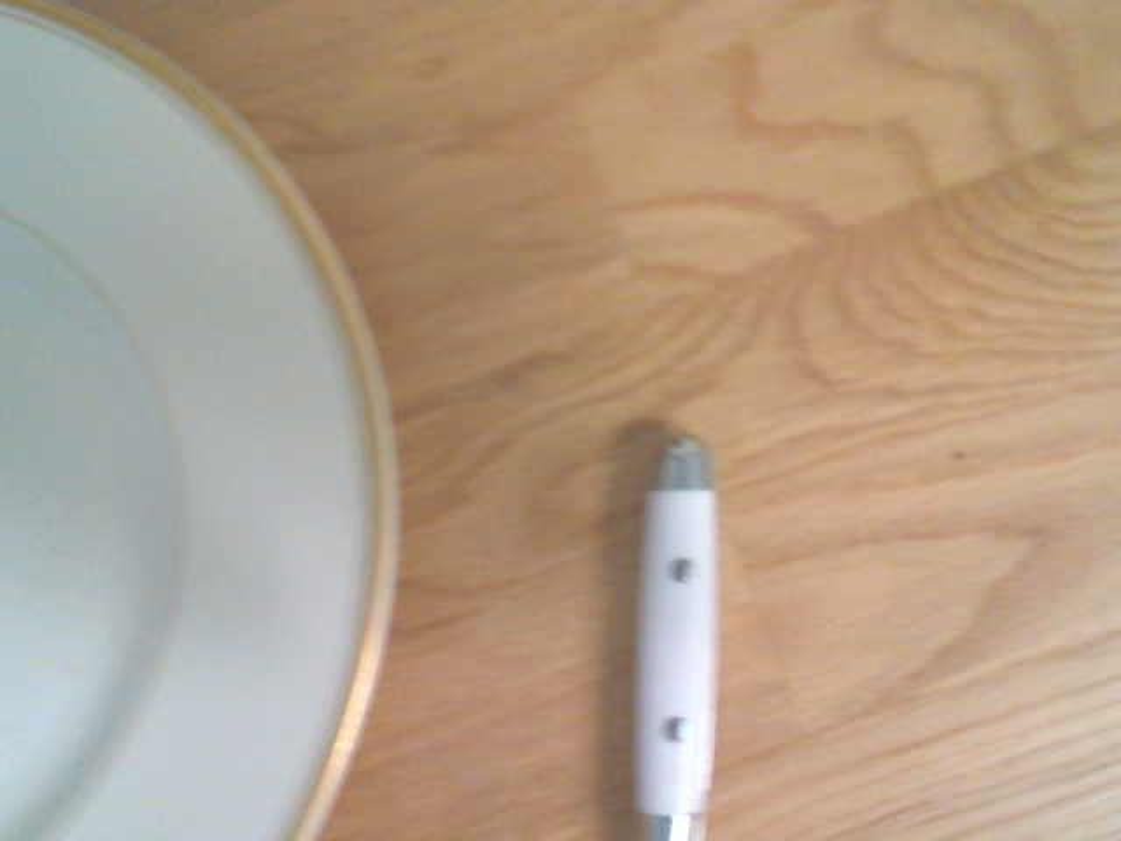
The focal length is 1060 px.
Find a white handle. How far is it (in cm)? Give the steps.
Position in the image: (678, 645)
Edges: (638, 638), (717, 640)
Size in pixels = √((717 − 638)² + (640 − 638)²) = 79 px
Physical size ≈ 1.6 cm
Distance = focal length × physical size ÷ size in pixels = 1060 × 1.6 ÷ 79 = 21.5 cm
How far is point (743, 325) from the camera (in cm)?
23.9
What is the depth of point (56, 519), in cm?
22.9
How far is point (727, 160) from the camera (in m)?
0.24
